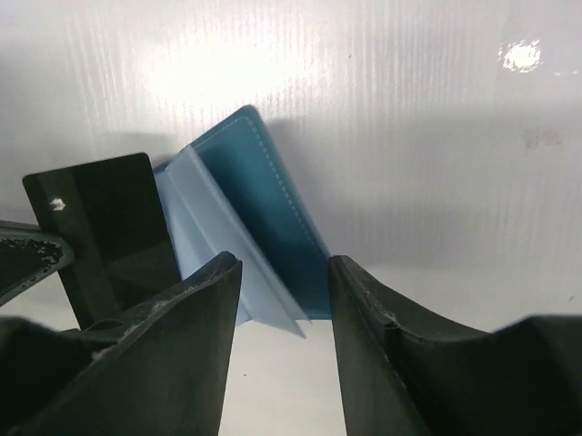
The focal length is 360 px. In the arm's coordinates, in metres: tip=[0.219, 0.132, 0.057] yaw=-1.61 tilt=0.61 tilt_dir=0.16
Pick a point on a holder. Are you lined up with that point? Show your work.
Holder: pixel (264, 200)
Where the gripper would land if lowered straight down: (288, 253)
Offset right in the image ≈ -0.011 m
Offset up in the image ≈ 0.024 m
Image right, in the arm's axes = (cos(yaw), sin(yaw)) = (cos(-1.61), sin(-1.61)) = (-0.039, -0.999)
Image up, in the arm's axes = (-sin(yaw), cos(yaw)) = (0.999, -0.039)
Move = offset right × image right + offset up × image up = -0.011 × (-0.039, -0.999) + 0.024 × (0.999, -0.039) = (0.024, 0.010) m
Goal = tip + move = (0.219, 0.132) + (0.024, 0.010) = (0.243, 0.142) m
Distance to move = √(0.024² + 0.010²) = 0.026 m
Lined up (within 0.02 m)? 0.026 ≥ 0.02, so no
